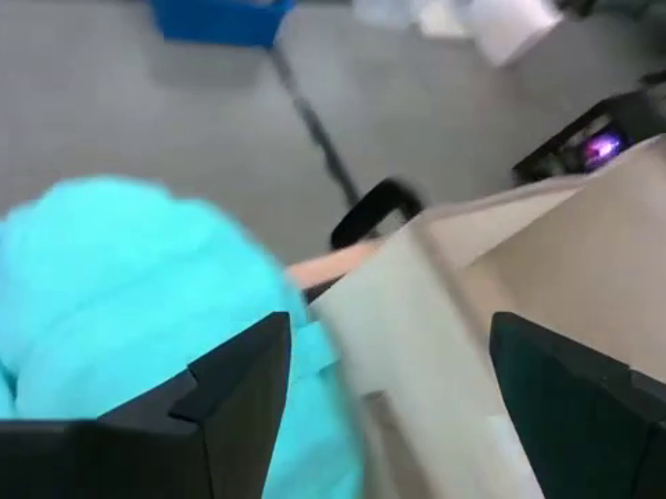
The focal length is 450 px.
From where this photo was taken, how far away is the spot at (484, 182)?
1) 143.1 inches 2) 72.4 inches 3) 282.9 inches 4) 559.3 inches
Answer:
2
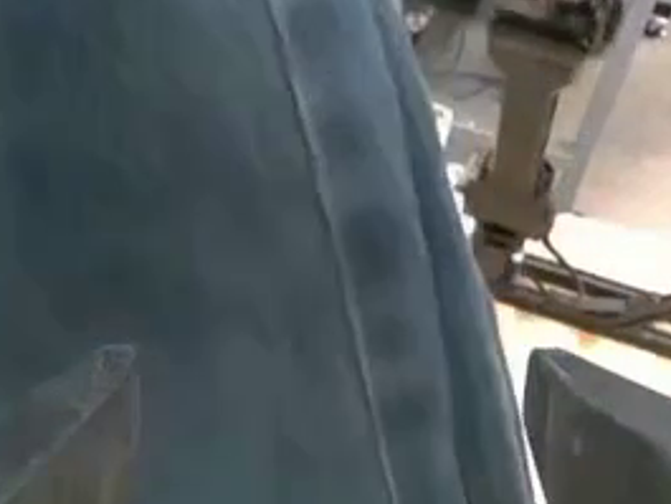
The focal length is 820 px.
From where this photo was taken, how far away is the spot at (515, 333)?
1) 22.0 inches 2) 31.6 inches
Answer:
2
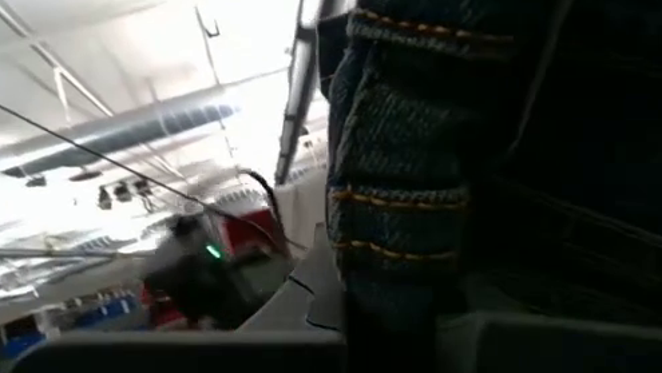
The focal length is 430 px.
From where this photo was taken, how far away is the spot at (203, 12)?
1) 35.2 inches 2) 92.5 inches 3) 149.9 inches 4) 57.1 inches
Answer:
2
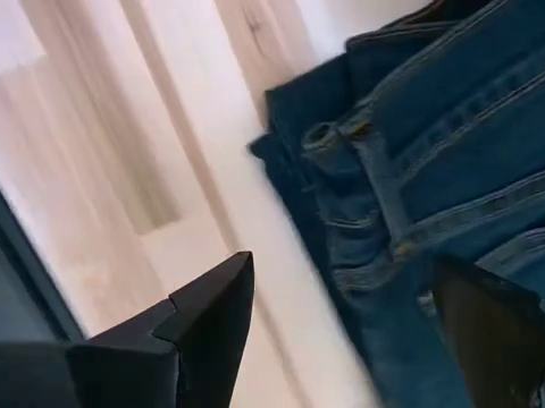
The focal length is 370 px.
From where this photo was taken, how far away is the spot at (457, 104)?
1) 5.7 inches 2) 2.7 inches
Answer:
1
